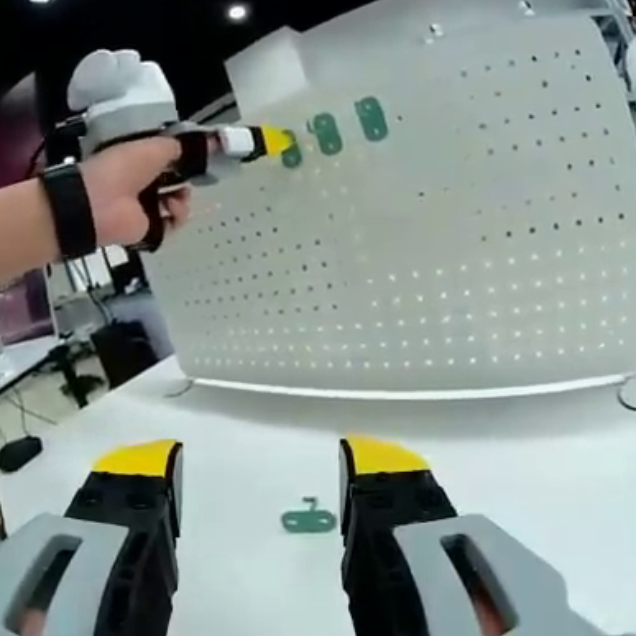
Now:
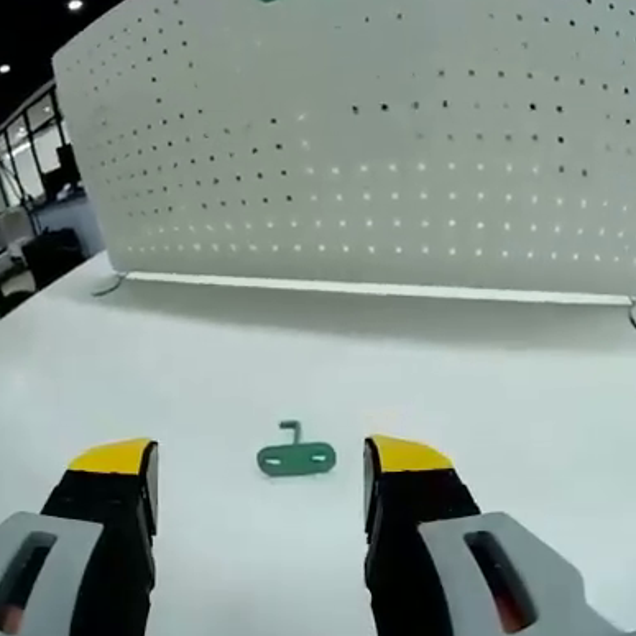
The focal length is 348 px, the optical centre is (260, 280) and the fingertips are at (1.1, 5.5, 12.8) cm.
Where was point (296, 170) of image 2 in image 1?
[340, 283]
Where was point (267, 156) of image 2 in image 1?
[315, 272]
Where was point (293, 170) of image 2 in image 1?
[337, 283]
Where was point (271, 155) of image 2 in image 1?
[319, 271]
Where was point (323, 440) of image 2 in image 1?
[332, 510]
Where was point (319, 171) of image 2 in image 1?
[357, 283]
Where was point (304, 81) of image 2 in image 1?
[341, 210]
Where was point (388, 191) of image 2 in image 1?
[412, 297]
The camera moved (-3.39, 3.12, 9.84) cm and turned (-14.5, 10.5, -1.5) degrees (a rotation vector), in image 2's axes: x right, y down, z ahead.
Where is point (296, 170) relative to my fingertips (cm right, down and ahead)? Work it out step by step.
Same point in image 1: (340, 283)
Lens distortion: too large to triangulate
Estimated depth ≈ 31.1 cm
Right of the camera ≈ 3.3 cm
Down from the camera ≈ -10.3 cm
From the fingertips = (right, down, depth) − fingertips = (3.3, -10.3, 31.1) − (1.1, 5.5, 12.8) = (2.2, -15.8, 18.3) cm
Would closing now pinch that exact spot? no
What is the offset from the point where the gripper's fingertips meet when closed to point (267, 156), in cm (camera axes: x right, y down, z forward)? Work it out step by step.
Same point in image 1: (315, 272)
Lens distortion: too large to triangulate
Estimated depth ≈ 31.7 cm
Right of the camera ≈ 0.6 cm
Down from the camera ≈ -11.8 cm
From the fingertips = (right, down, depth) − fingertips = (0.6, -11.8, 31.7) − (1.1, 5.5, 12.8) = (-0.5, -17.3, 18.9) cm
Would closing now pinch that exact spot? no
